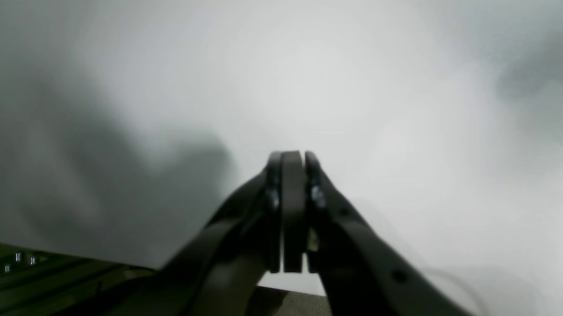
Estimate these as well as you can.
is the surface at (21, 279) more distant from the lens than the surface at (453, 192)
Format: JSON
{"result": true}

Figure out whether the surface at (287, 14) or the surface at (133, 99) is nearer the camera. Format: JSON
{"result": "surface at (287, 14)"}

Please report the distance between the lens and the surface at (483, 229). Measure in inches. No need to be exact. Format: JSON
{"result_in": 6}

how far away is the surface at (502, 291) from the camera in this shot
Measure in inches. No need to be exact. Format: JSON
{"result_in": 6}

